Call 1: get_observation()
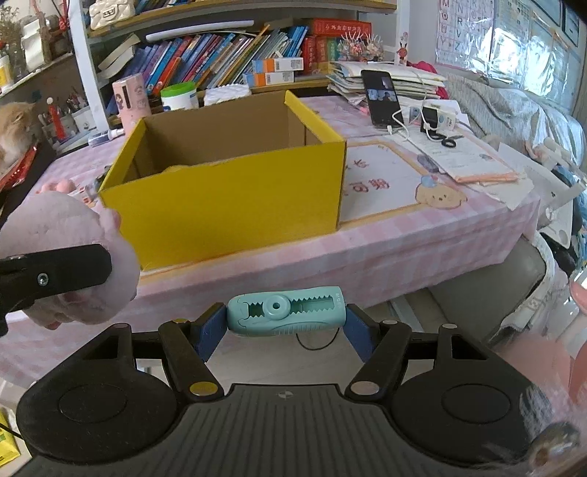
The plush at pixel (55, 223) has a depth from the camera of 3.6 inches.
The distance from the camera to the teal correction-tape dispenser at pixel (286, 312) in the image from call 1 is 4.9 inches.
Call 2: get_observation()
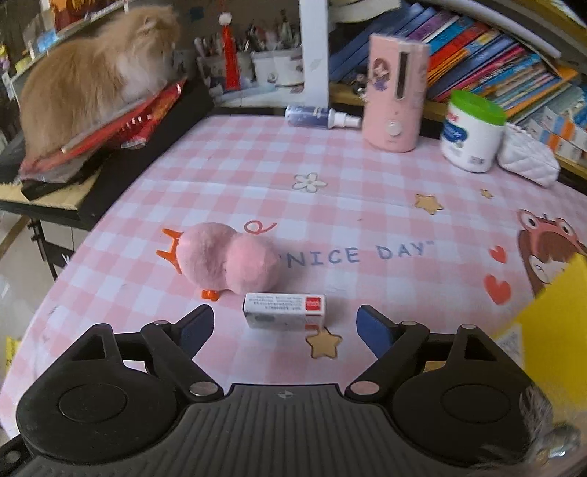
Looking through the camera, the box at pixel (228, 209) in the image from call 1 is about 10.2 inches away.
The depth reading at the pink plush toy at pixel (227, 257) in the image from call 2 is 7.3 inches.
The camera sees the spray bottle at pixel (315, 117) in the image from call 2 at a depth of 15.0 inches.
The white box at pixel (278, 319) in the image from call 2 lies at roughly 7.0 inches from the camera.
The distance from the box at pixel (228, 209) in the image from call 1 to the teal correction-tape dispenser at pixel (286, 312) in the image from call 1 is 6.2 inches.
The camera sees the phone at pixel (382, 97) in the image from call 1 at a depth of 20.5 inches.
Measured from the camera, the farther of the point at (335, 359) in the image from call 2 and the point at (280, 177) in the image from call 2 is the point at (280, 177) in the image from call 2.
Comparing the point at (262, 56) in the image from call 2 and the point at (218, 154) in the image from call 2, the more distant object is the point at (262, 56) in the image from call 2.
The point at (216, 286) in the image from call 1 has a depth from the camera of 11.3 inches.
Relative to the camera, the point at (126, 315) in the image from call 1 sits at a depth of 10.9 inches.
